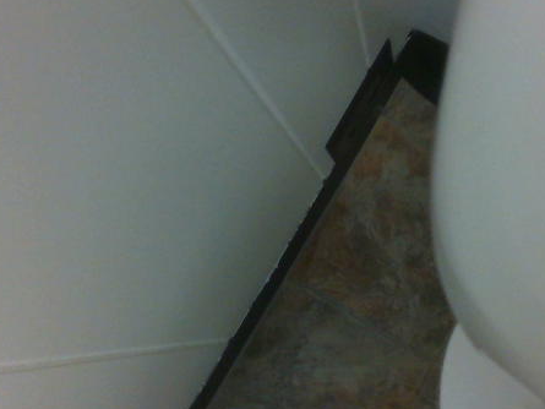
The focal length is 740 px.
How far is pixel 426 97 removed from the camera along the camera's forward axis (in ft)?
2.372

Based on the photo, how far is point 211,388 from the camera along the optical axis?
69.0cm

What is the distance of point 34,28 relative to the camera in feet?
0.815

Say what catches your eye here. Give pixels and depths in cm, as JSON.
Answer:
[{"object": "pale panelled wall", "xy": [88, 165], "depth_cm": 31.6}]

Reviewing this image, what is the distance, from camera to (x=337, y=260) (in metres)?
0.725

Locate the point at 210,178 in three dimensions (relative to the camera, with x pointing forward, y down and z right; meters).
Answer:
(0.432, -0.015, -0.036)

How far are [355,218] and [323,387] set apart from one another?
16.5 centimetres

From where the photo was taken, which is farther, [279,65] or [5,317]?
[279,65]

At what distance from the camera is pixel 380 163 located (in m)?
0.722

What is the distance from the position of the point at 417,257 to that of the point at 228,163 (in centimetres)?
32.6

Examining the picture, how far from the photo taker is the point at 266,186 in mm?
530

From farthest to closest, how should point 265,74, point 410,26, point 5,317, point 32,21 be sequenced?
point 410,26 → point 265,74 → point 5,317 → point 32,21

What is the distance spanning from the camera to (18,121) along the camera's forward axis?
0.867ft

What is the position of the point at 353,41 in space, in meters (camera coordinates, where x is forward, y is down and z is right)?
(0.534, -0.119, 0.059)

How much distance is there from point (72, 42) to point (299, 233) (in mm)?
419

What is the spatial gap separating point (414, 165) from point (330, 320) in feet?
0.562

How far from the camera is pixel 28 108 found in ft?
0.869
